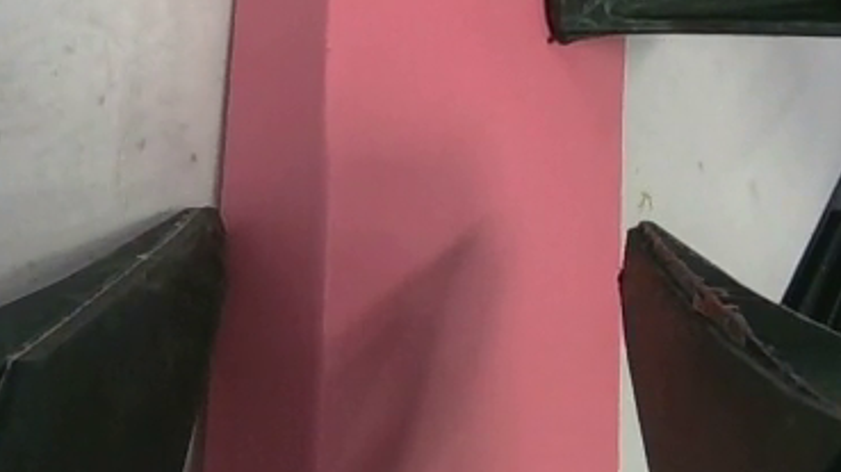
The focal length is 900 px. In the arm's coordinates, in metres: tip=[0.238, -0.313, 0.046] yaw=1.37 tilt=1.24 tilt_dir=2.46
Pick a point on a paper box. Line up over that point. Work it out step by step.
Paper box: pixel (415, 391)
Going straight down, the gripper lands at: (391, 236)
Offset right in the picture ≈ 0.008 m
Offset up in the picture ≈ -0.027 m
Picture right, in the arm's axes = (cos(yaw), sin(yaw)) = (cos(1.37), sin(1.37)) = (0.199, 0.980)
Picture up, in the arm's axes = (-sin(yaw), cos(yaw)) = (-0.980, 0.199)
Move = offset right · picture right + offset up · picture up = 0.008 · (0.199, 0.980) + (-0.027) · (-0.980, 0.199) = (0.028, 0.002) m
Goal = tip + move = (0.238, -0.313) + (0.028, 0.002) = (0.266, -0.311) m
Length of the move = √(0.028² + 0.002²) = 0.028 m
Lined up before the move (within 0.02 m)? 0.028 ≥ 0.02, so no
